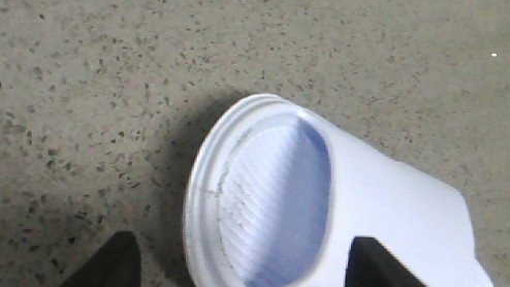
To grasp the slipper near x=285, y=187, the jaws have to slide right.
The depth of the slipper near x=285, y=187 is 21 cm.
